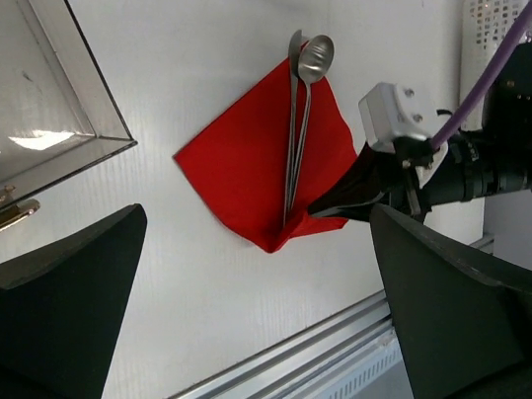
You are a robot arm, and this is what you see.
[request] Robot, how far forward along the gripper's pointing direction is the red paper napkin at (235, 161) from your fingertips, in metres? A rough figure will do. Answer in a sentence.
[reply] Looking down the gripper's axis, the fingertips are behind the red paper napkin at (235, 161) by 0.15 m.
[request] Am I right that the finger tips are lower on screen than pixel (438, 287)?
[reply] No.
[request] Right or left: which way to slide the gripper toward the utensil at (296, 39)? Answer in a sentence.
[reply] The lateral correction needed for the utensil at (296, 39) is to the right.
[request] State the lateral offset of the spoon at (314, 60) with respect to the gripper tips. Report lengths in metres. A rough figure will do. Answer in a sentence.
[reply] The arm's lateral step to align the jaws with the spoon at (314, 60) is 0.06 m right.
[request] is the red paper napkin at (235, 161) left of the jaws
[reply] Yes.
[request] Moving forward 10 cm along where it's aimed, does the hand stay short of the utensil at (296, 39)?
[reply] Yes.
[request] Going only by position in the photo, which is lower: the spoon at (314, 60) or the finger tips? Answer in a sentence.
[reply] In the photo, the finger tips appear lower than the spoon at (314, 60).
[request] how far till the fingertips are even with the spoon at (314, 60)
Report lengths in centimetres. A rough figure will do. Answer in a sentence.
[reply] Looking down the gripper's axis, the fingertips are behind the spoon at (314, 60) by 25 cm.
